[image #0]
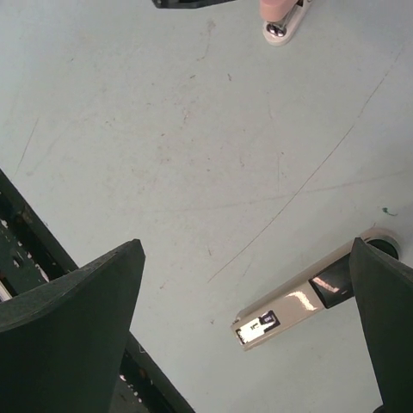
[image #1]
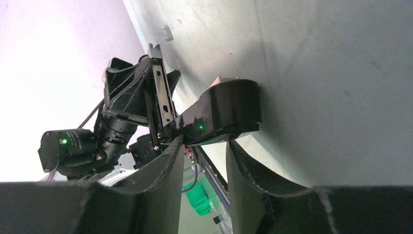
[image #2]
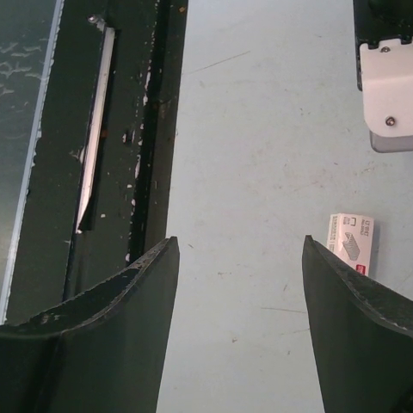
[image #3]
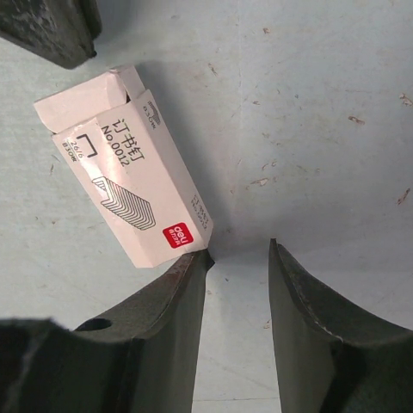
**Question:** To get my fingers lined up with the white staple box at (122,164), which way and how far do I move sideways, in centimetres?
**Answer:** 3.4 centimeters left.

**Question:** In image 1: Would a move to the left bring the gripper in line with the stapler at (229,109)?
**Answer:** No.

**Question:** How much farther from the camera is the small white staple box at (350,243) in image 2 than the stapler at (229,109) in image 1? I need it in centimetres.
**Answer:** 20.7 centimeters.

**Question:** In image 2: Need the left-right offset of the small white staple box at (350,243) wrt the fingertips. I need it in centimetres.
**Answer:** 9.1 centimeters right.

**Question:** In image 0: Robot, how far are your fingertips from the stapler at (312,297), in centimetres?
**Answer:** 13.9 centimeters.

